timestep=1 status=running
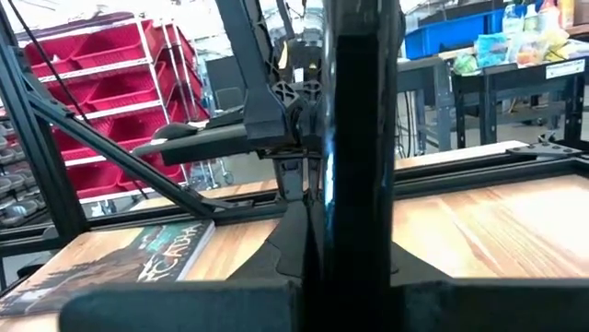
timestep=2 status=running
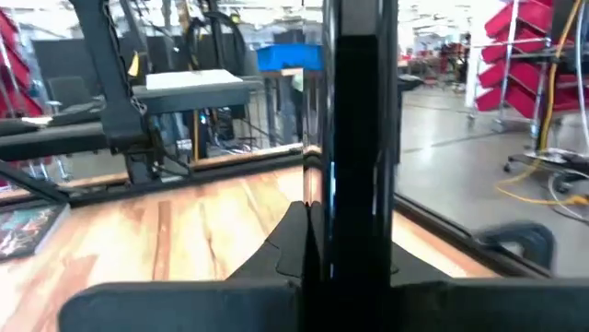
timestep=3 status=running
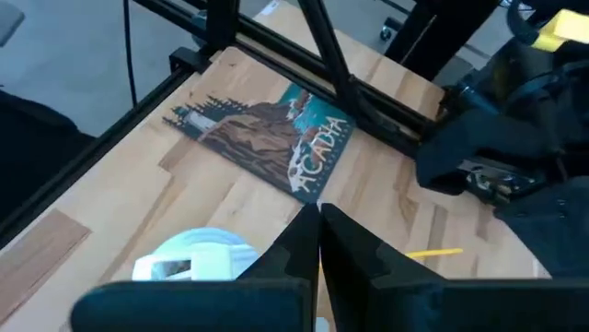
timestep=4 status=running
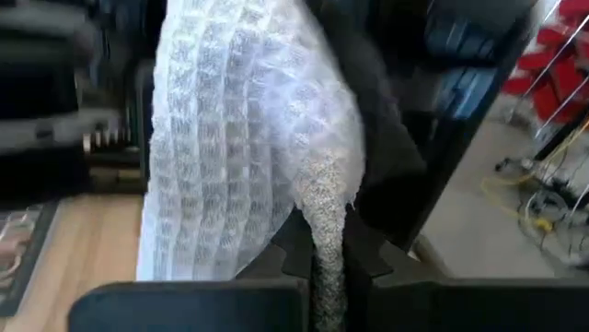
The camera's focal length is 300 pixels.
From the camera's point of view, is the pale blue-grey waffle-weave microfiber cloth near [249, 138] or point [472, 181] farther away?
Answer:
point [472, 181]
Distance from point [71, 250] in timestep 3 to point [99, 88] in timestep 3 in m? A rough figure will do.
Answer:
~1.2 meters
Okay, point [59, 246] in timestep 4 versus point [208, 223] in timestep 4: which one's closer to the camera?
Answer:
point [208, 223] in timestep 4
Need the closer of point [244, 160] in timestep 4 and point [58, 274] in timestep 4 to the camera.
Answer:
point [244, 160] in timestep 4
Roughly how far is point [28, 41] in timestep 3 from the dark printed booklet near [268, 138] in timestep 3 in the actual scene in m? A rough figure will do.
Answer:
~1.5 meters
